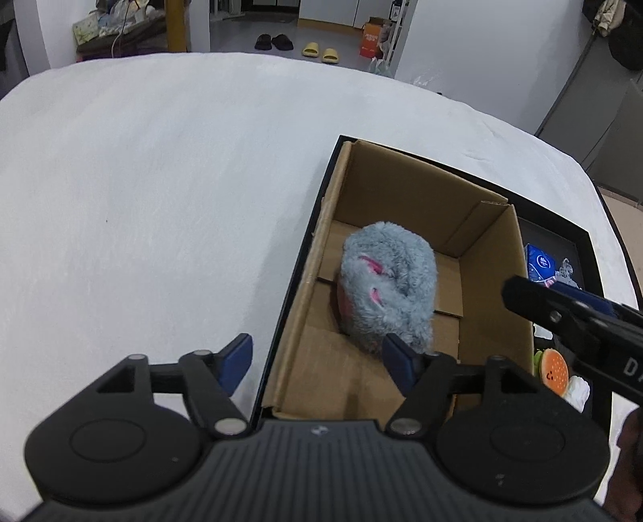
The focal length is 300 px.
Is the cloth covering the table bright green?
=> No, it's white.
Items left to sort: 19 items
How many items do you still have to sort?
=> I still have 19 items left to sort.
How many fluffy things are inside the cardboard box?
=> Just one.
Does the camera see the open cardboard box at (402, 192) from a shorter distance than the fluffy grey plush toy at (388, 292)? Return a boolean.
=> False
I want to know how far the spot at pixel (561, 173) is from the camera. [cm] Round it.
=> 45
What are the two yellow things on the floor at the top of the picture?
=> They are a pair of yellow slippers.
